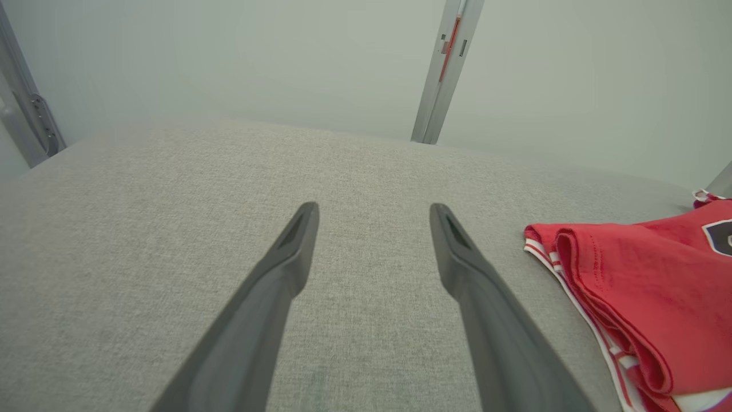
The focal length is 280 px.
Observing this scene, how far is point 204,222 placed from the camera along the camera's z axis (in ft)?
0.756

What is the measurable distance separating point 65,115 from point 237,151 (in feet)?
2.588

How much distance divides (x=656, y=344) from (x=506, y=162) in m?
0.303

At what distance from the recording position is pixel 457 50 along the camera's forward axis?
0.636 metres

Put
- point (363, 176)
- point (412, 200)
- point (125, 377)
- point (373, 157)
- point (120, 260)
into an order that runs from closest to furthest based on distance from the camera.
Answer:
point (125, 377)
point (120, 260)
point (412, 200)
point (363, 176)
point (373, 157)

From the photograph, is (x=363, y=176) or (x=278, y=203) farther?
(x=363, y=176)

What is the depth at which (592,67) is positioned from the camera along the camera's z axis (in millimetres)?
653

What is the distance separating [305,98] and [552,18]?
592 millimetres

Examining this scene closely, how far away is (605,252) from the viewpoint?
0.219m

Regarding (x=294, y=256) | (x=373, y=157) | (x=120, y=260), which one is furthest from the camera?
(x=373, y=157)

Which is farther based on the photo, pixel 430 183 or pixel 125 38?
pixel 125 38

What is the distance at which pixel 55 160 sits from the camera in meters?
0.290

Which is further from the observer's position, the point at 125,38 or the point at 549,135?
the point at 549,135

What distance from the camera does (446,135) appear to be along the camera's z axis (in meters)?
0.762

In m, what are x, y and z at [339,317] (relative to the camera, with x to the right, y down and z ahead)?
(-0.017, 0.081, 0.184)

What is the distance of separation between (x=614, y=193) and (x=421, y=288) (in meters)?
0.382

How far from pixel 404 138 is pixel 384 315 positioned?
0.625m

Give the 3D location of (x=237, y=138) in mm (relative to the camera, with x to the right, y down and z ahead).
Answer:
(-169, -76, 364)

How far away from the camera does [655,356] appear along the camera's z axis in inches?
6.50

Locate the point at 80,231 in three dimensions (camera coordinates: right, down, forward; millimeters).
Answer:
(-226, 28, 209)

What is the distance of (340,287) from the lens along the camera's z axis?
0.660ft

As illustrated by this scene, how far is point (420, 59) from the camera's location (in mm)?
646

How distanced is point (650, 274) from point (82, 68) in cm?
109.6
